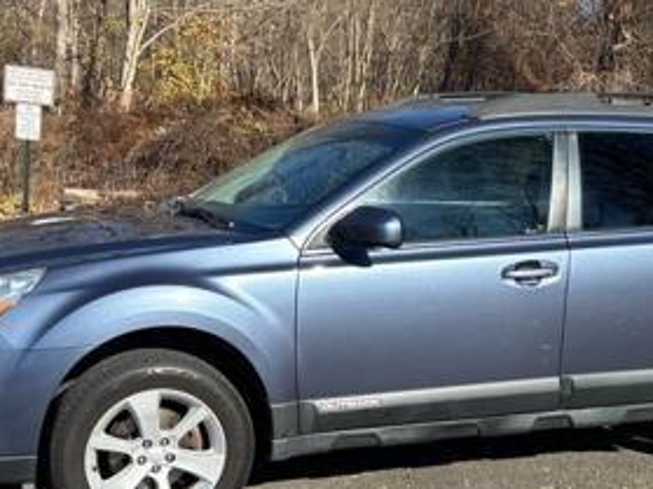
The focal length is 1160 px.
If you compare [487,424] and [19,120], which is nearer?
[487,424]

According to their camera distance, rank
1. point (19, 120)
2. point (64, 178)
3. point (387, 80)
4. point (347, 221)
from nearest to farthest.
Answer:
point (347, 221) → point (19, 120) → point (64, 178) → point (387, 80)

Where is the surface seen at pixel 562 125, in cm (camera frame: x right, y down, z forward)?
(103, -52, 501)

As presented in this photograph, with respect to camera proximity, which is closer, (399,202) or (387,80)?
(399,202)

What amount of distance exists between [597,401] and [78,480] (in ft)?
7.10

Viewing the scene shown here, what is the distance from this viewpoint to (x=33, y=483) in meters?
4.42

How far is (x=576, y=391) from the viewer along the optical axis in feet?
15.9

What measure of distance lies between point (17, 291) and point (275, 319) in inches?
36.8

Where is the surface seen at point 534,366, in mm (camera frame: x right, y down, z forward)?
(872, 509, 4771)

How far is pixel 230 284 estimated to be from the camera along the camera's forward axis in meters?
4.43

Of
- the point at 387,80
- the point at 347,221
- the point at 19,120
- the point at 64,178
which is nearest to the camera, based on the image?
the point at 347,221

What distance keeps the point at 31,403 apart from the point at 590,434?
2.91 m

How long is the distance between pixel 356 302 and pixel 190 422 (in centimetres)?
78

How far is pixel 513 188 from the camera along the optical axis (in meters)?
4.91

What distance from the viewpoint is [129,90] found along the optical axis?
21617 millimetres

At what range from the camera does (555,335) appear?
188 inches

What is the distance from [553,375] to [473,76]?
1763 cm

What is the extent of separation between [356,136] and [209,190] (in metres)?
0.80

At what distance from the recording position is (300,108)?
21122 mm

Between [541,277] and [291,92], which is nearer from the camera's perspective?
[541,277]

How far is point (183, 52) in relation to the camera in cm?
2809

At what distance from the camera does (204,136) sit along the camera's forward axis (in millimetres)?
16247

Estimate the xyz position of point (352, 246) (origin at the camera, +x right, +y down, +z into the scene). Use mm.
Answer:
(103, 10, 4524)
